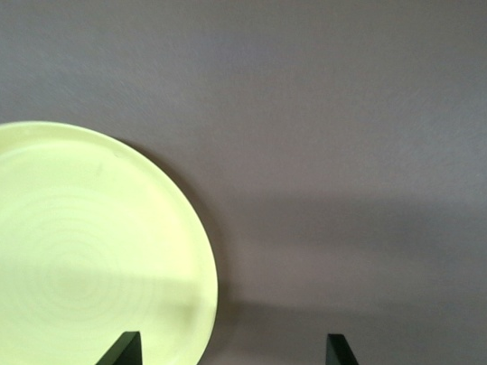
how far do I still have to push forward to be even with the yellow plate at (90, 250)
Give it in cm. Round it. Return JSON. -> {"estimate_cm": 5}
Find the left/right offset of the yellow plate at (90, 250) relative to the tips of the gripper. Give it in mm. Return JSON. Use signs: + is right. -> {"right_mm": -90}
